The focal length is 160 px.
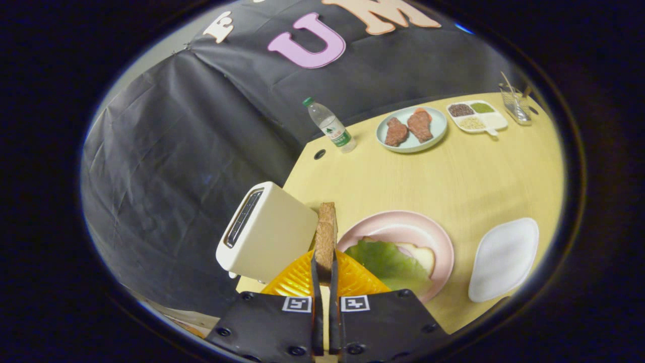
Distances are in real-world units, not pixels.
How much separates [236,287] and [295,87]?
1.172 m

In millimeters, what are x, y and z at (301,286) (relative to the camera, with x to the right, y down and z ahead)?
(-16, 69, 83)

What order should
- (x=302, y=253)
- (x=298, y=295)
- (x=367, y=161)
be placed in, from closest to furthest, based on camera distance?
(x=298, y=295)
(x=302, y=253)
(x=367, y=161)

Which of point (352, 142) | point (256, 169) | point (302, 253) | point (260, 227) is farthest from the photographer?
point (256, 169)

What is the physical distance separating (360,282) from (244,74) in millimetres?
958

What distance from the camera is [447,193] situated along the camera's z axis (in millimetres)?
247

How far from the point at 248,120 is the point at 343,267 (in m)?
0.907

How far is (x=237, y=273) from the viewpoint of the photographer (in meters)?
0.225

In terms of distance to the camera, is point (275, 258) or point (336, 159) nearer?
point (275, 258)

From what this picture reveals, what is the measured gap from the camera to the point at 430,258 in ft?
0.596

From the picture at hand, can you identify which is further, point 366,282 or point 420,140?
point 420,140

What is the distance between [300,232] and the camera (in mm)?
336

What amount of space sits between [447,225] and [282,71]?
82.4 cm

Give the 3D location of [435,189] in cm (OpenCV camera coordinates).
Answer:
(20.9, 0.4, 26.8)

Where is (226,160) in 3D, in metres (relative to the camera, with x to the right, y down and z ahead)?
(-0.498, -0.159, 0.704)

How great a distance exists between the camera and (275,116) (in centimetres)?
78.8

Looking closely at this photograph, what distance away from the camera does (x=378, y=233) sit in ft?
0.906

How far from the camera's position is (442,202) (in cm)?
24.6

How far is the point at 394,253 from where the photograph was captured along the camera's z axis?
217 millimetres

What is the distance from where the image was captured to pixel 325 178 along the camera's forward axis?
0.517 meters

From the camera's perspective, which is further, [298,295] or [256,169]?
[256,169]

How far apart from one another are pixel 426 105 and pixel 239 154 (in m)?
0.860

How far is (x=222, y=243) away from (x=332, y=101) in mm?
716
